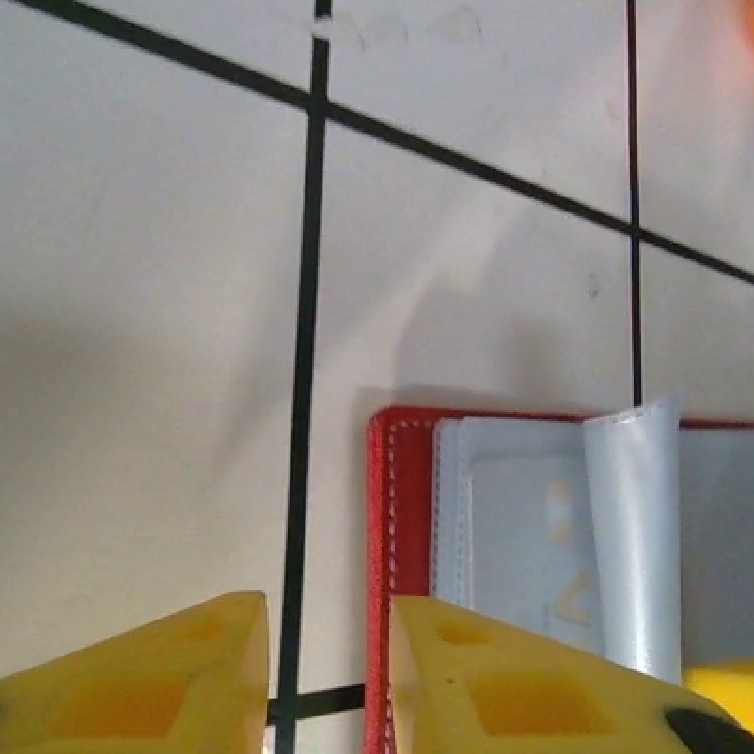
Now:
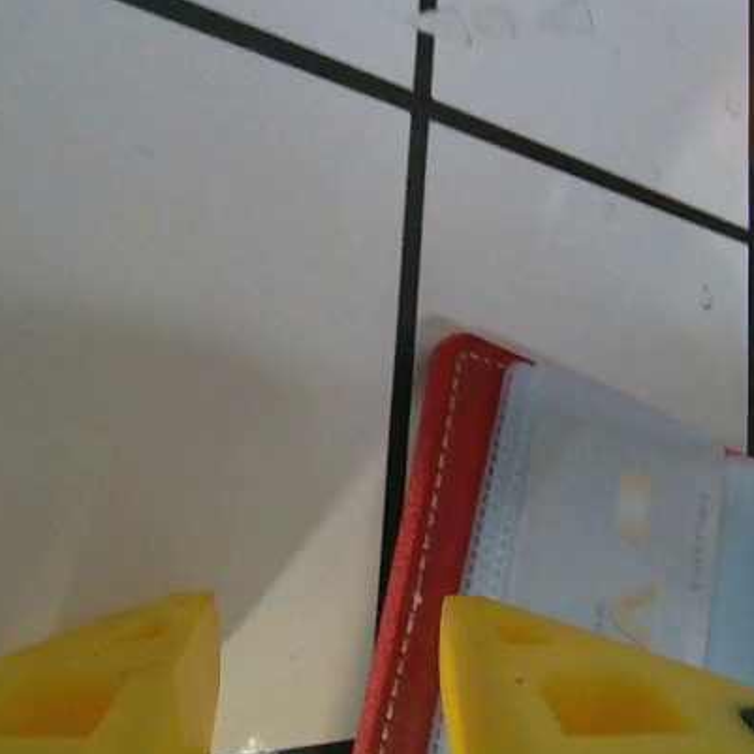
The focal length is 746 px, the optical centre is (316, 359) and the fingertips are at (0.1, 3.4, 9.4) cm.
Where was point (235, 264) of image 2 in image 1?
[141, 258]
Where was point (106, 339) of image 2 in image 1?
[17, 331]
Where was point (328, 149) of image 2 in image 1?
[228, 148]
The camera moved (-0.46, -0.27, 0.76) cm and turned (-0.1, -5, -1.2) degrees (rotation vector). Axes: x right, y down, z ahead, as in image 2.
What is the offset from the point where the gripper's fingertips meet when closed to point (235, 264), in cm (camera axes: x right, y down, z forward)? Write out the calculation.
Same point in image 1: (141, 258)
Lens distortion: small, but there's too little parallax to triangulate reliably
Estimated depth ≈ 10.2 cm
Right of the camera = (x − centre x) × depth ÷ focal length = (235 − 316) × 10.2 ÷ 746 = -1.1 cm
Down from the camera = (y − centre y) × depth ÷ focal length = (264 − 359) × 10.2 ÷ 746 = -1.3 cm
Offset = (right, down, depth) − fingertips = (-1.1, -1.3, 10.2) − (0.1, 3.4, 9.4) = (-1.2, -4.7, 0.8) cm
Would closing now pinch that exact spot? no
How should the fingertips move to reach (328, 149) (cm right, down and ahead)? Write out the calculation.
Same point in image 1: (228, 148)
Lens distortion: small
Corrected for the turn = (228, 148) rotated by (0.1, 5, 1.2) degrees = (298, 147)
Shift in x = 298 − 328 = -30 px
Pixels from centre = 298 − 316 = -18 px
Depth = (focal length × move right − pixels from centre × move ahead) ÷ shift = (746 × (-0.46) − (-18) × 0.76) ÷ (-30) = (-343.16 − (-13.68)) ÷ (-30) = -329.48 ÷ (-30) = 11.0 cm
Right of the camera = (x − centre x) × depth ÷ focal length = (328 − 316) × 11.0 ÷ 746 = 0.2 cm
Down from the camera = (y − centre y) × depth ÷ focal length = (149 − 359) × 11.0 ÷ 746 = -3.1 cm
Offset = (right, down, depth) − fingertips = (0.2, -3.1, 11.0) − (0.1, 3.4, 9.4) = (0.1, -6.5, 1.6) cm
Would closing now pinch that exact spot? no
